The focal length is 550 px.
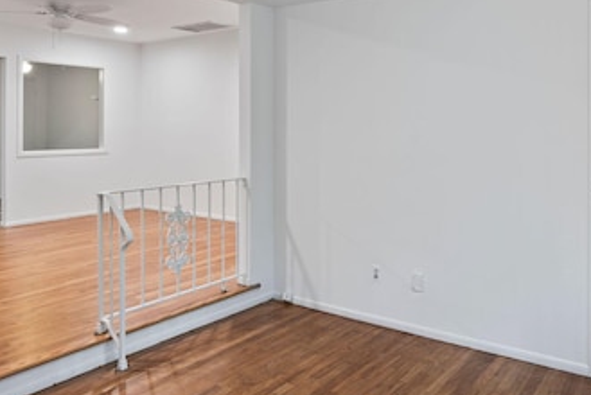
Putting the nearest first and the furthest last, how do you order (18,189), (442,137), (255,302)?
(442,137) < (255,302) < (18,189)

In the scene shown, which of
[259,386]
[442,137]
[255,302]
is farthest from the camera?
[255,302]

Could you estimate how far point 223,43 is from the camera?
6.98 metres

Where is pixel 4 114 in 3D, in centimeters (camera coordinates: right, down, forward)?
(-353, -102, 667)

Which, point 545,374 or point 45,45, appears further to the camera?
point 45,45

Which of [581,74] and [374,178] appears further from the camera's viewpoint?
[374,178]

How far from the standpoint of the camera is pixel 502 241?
338cm

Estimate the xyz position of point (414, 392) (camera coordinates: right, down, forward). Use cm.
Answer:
(63, 103, 296)

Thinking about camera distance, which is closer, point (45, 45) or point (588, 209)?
point (588, 209)

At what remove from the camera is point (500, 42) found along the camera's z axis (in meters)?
3.28

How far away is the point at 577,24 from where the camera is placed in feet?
9.90

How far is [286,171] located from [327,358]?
1583mm

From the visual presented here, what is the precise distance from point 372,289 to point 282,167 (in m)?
1.19

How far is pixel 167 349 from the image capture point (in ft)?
11.5

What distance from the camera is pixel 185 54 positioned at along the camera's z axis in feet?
24.3

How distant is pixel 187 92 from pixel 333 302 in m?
4.30

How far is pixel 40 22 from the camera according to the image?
20.5 ft

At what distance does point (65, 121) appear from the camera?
832 cm

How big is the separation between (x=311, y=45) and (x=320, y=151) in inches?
31.9

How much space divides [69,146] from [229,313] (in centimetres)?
530

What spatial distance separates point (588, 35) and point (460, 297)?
1736 millimetres

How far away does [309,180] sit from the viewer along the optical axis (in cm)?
426

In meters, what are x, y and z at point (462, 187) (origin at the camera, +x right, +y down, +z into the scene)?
(1.07, -0.07, 3.51)
